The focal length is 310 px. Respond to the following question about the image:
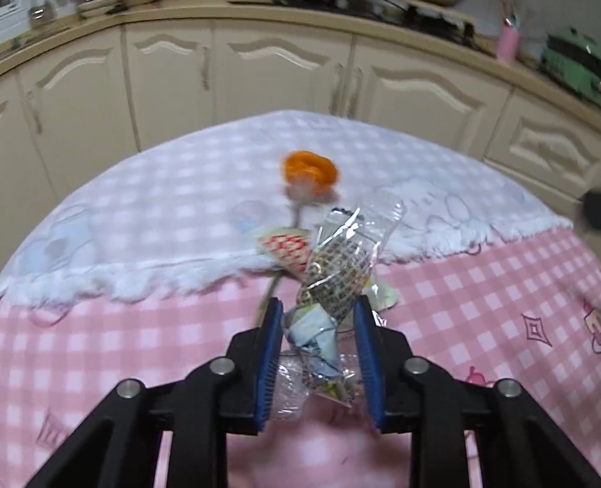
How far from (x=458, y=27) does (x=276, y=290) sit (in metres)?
1.02

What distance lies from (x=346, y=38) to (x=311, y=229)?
64.2 cm

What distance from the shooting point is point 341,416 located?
0.13 meters

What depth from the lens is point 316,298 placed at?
0.411ft

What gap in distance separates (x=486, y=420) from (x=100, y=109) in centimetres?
120.1

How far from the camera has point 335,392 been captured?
111 millimetres

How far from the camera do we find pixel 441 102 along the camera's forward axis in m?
0.65

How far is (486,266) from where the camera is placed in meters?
0.21

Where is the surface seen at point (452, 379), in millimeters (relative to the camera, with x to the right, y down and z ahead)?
(40, 37, 71)

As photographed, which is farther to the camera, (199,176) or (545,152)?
(545,152)

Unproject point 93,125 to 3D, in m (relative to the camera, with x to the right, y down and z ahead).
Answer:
(-0.724, -0.396, 0.853)

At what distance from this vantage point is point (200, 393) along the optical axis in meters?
0.07

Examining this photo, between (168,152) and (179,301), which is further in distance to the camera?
(168,152)

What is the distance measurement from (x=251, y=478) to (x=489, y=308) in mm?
176

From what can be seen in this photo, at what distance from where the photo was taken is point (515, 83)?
0.54m

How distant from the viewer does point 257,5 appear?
0.65m

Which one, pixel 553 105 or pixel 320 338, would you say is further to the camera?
pixel 553 105

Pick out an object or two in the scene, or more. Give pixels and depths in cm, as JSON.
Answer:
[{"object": "kitchen counter", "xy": [212, 15], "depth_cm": 67.4}, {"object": "red-and-white patterned wrapper", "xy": [285, 246], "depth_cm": 18.3}, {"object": "orange peel-like scrap", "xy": [308, 170], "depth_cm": 21.4}, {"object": "thin stick", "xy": [295, 213], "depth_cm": 22.5}]
